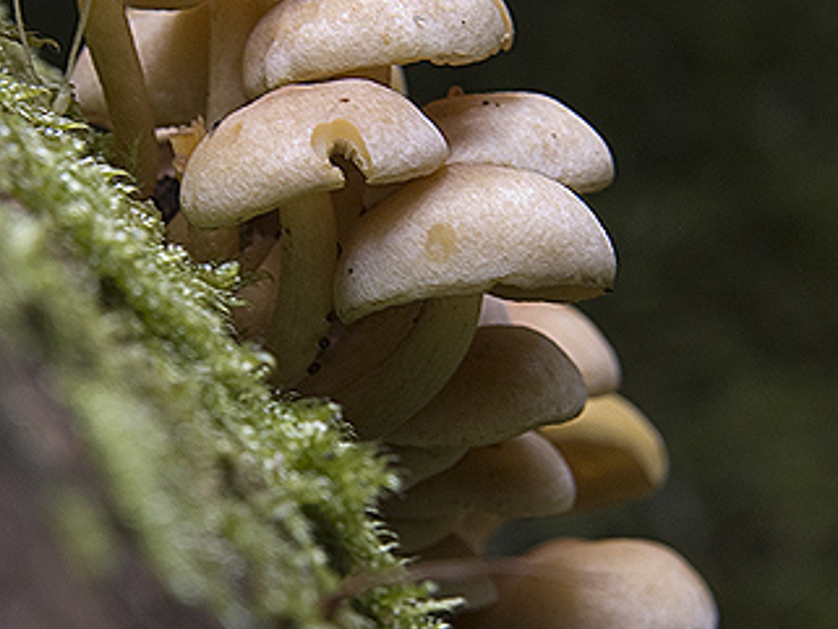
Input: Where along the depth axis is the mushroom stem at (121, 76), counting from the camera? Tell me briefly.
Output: About 9.2 inches from the camera.
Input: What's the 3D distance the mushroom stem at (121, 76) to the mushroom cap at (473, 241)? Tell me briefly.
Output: About 2.1 inches, straight-line.
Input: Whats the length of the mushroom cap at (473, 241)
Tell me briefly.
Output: Estimated 1.0 inches.
